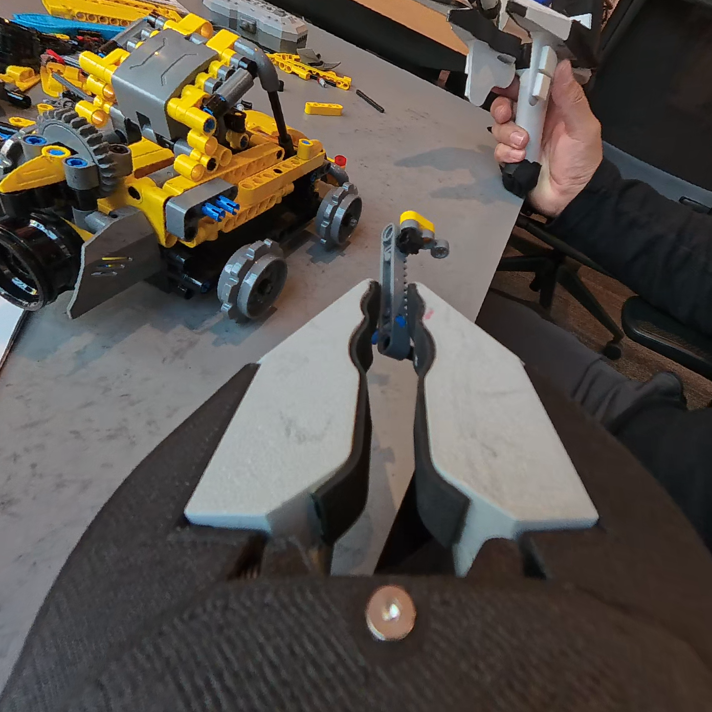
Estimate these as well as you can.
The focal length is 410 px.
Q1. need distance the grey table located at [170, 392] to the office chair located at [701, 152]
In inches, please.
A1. Just about 46.6 in.

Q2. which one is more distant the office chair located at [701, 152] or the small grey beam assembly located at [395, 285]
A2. The office chair is the more distant one.

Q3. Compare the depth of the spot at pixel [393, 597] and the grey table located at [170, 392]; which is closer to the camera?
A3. The spot at pixel [393, 597] is closer.

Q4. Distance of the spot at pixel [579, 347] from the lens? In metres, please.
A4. Close to 0.398 m.

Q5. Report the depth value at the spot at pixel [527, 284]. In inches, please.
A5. About 59.3 in from the camera.

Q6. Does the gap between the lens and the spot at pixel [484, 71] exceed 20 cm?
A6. Yes

